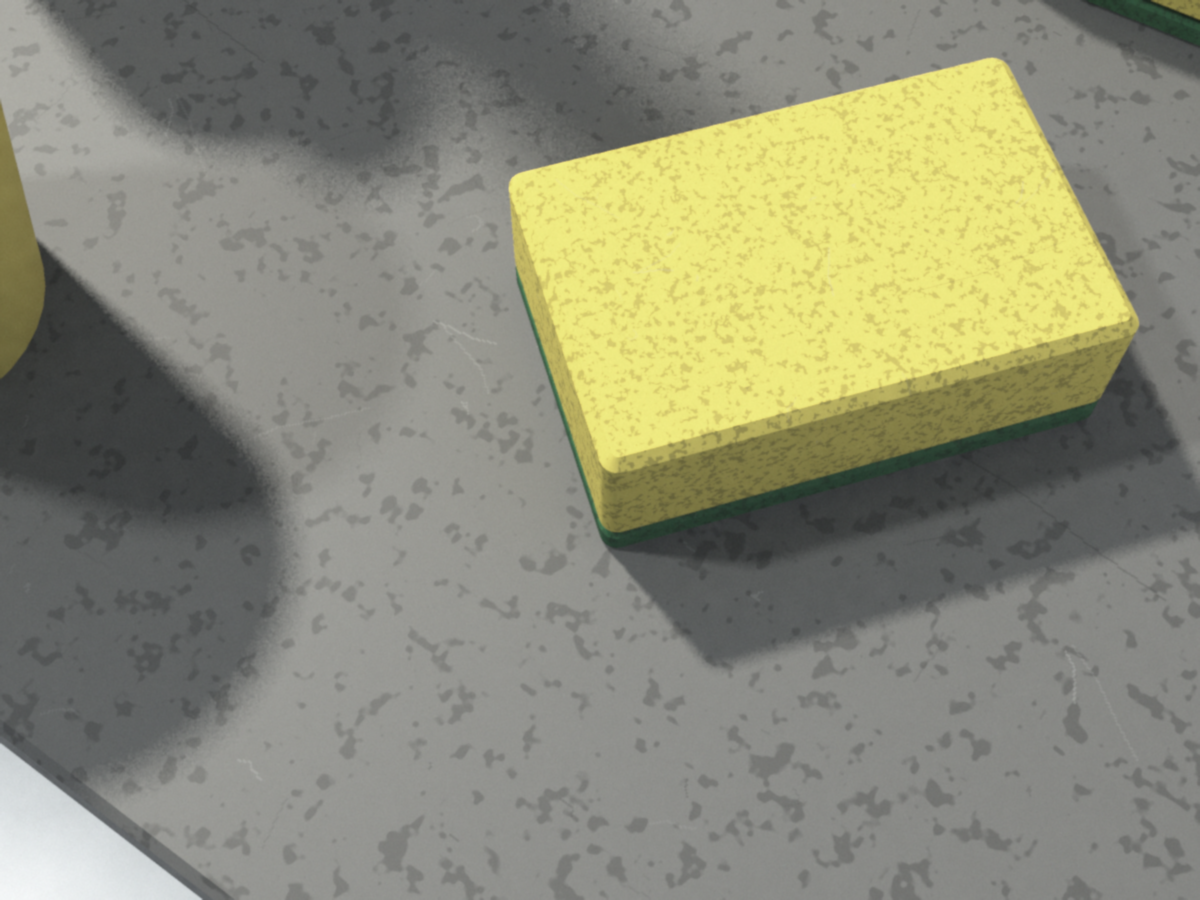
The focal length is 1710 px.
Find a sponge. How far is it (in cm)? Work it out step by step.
Location: (813, 298)
Edges: (545, 367), (1085, 218)
Apparent span = √((1085 - 545)² + (367 - 218)²) = 560 px
Real span ≈ 10.0 cm
Distance = focal length · real span / apparent span = 1710 · 10.0 / 560 = 30.5 cm
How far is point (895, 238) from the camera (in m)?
0.300
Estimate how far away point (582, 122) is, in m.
0.354
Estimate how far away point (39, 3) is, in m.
0.368
